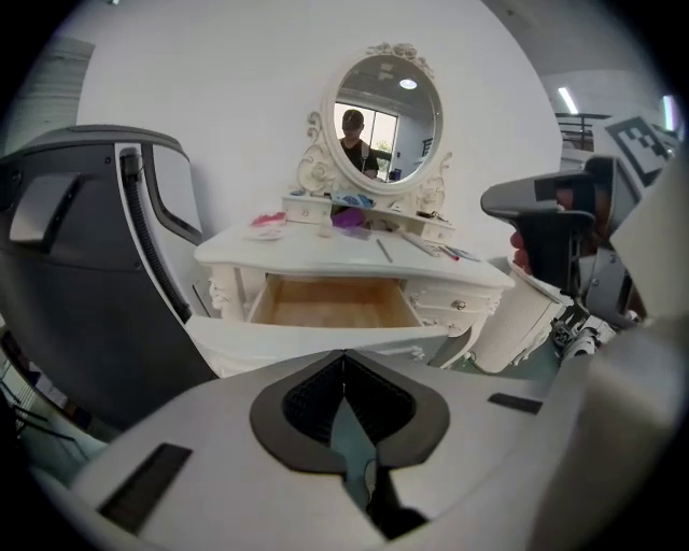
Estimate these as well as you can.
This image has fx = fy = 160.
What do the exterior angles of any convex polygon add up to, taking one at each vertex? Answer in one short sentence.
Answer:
They add up to 360 degrees.
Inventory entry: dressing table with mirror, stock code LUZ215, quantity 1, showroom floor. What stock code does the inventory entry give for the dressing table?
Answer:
Stock code LUZ215
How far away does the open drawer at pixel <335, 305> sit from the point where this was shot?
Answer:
From the lens, the open drawer at pixel <335, 305> is about 0.422 metres away.
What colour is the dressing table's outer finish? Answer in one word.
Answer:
White
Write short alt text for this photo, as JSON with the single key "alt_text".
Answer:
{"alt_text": "Wrist camera view of an ornate dressing table with an open, empty drawer and a person reflected in its mirror"}
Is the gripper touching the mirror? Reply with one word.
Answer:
No
